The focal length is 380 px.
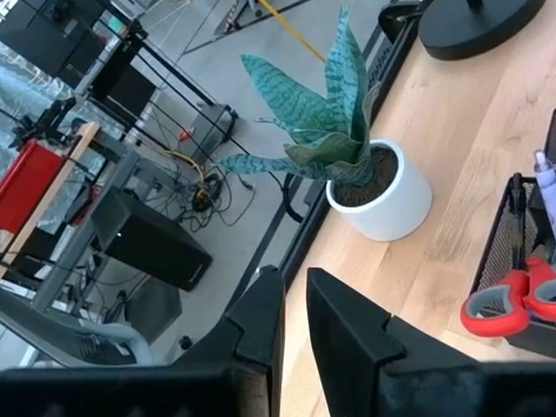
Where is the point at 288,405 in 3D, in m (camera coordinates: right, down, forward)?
(0.010, 0.215, 0.413)

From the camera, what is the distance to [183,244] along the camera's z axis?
2023 millimetres

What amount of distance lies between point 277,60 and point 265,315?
313.3cm

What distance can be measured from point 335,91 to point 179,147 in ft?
9.22

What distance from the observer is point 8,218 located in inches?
82.33

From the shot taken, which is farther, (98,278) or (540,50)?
(98,278)

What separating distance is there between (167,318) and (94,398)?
231.6 cm

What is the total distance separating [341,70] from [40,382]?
372 mm

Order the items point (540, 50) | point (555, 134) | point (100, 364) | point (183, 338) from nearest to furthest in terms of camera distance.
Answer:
point (555, 134), point (540, 50), point (100, 364), point (183, 338)

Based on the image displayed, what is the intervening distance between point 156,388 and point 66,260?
107.97 inches

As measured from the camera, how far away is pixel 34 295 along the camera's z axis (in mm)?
2344

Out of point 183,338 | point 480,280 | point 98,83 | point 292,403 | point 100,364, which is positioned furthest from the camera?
point 98,83

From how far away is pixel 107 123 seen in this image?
106.40 inches

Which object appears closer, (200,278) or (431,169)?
(431,169)

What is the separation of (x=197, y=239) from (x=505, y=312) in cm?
230.8

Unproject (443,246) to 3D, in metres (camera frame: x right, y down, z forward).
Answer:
(0.169, 0.039, 0.398)

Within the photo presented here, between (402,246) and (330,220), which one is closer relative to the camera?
(402,246)

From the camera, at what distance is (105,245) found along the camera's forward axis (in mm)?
1805

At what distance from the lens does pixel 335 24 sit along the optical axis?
2777 millimetres

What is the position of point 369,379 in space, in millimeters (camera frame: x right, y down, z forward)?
(15, 28, 62)

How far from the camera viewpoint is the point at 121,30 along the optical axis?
2.31m

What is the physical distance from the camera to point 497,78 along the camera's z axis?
1.560 ft

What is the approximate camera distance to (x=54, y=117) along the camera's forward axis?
2.42 meters
